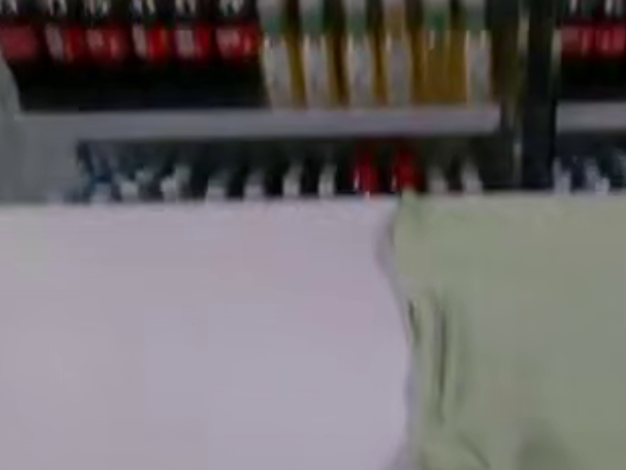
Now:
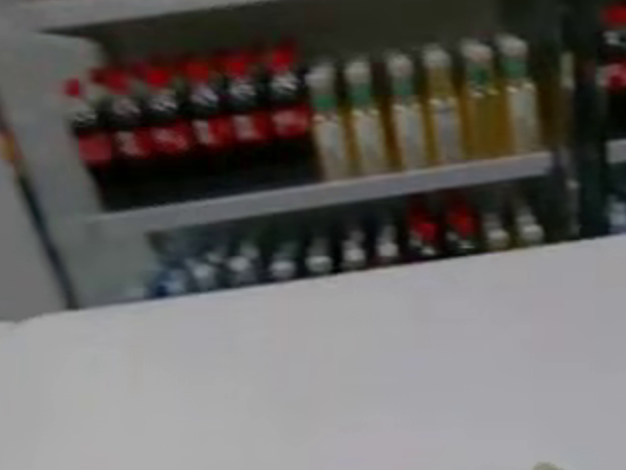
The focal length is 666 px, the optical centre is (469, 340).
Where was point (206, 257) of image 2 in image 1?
[136, 174]
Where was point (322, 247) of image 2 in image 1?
[259, 177]
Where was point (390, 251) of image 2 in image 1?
[331, 189]
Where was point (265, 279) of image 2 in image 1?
[197, 200]
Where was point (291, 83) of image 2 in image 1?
[239, 0]
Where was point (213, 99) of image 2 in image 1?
[152, 6]
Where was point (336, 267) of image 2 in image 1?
[274, 198]
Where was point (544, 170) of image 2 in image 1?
[492, 128]
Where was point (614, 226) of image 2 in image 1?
[556, 192]
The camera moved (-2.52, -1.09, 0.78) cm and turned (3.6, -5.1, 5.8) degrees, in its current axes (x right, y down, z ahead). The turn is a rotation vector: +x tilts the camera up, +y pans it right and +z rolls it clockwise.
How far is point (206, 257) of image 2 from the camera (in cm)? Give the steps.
Same point in image 1: (136, 174)
Lens distortion: small
Corrected for the turn = (136, 174) rotated by (-3.6, 5.1, -5.8) degrees = (198, 253)
Shift in x = 198 - 206 = -8 px, too small to triangulate
Estimated depth ≈ 135.7 cm
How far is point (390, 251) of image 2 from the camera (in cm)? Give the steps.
Same point in image 1: (331, 189)
Lens distortion: small
Corrected for the turn = (331, 189) rotated by (-3.6, 5.1, -5.8) degrees = (381, 246)
Shift in x = 381 - 390 = -9 px, too small to triangulate
Estimated depth ≈ 132.3 cm
